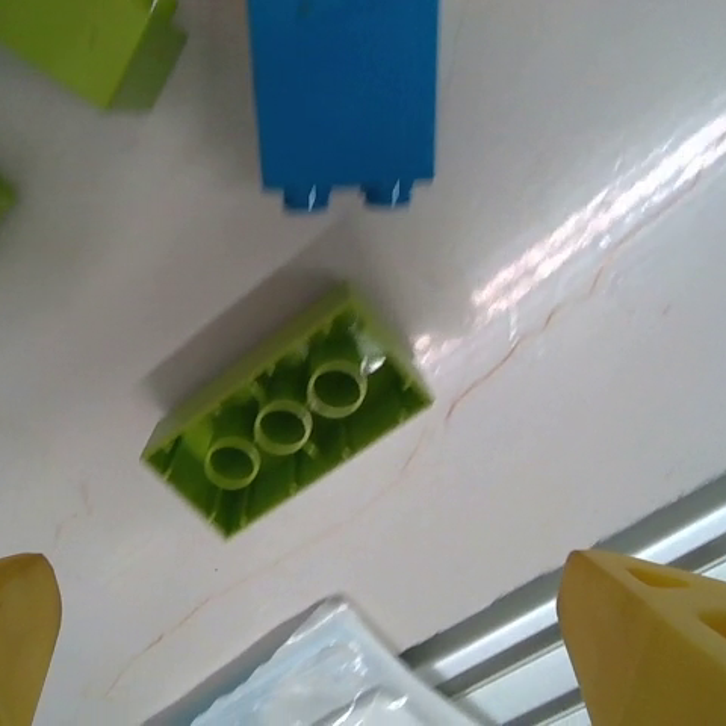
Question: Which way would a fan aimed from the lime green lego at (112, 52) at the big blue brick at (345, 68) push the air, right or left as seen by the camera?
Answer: right

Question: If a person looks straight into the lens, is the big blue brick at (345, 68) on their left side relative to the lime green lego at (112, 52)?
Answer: yes

